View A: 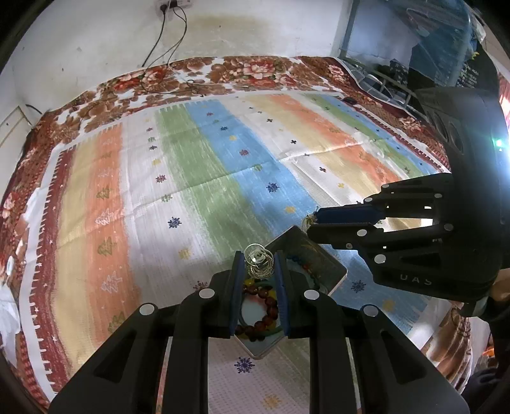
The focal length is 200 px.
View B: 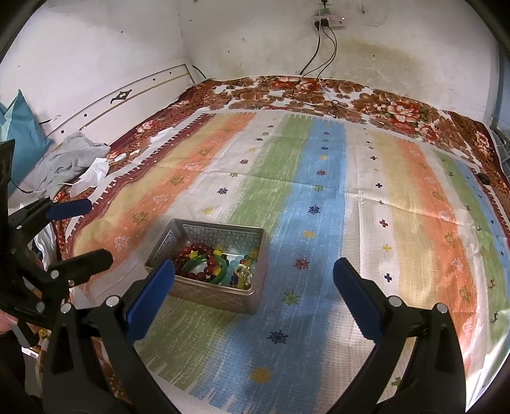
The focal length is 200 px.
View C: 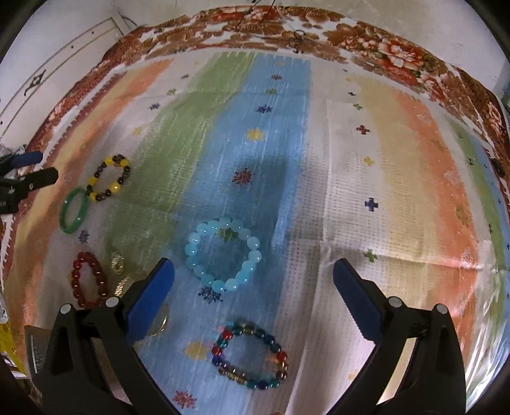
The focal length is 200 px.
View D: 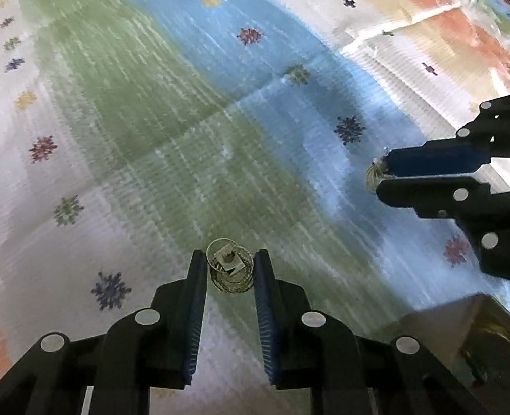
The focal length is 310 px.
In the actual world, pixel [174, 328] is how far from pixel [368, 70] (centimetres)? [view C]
61.3 centimetres.
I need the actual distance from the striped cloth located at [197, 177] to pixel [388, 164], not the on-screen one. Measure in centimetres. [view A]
54.4 centimetres.
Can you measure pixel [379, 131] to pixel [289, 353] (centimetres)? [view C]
30.5 centimetres.
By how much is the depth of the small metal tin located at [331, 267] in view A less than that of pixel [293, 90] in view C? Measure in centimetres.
6.1 centimetres.
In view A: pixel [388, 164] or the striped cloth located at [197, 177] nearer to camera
The striped cloth located at [197, 177].
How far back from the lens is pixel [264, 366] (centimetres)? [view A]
17.9 centimetres.
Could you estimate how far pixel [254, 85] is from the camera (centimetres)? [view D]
22.1 centimetres.
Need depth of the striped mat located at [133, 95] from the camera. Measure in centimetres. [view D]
20.7 centimetres.
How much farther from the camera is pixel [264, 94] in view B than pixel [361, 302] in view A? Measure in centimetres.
66.7 centimetres.
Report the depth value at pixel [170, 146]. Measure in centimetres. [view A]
42.6 centimetres.
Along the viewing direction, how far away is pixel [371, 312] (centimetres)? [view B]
6.3 centimetres.
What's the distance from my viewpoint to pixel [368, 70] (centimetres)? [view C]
34.3 centimetres.
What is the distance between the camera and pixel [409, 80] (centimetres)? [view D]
24.5 centimetres.
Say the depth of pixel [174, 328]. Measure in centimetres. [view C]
14.2 centimetres.
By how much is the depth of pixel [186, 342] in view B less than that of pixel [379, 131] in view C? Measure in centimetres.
5.2 centimetres.
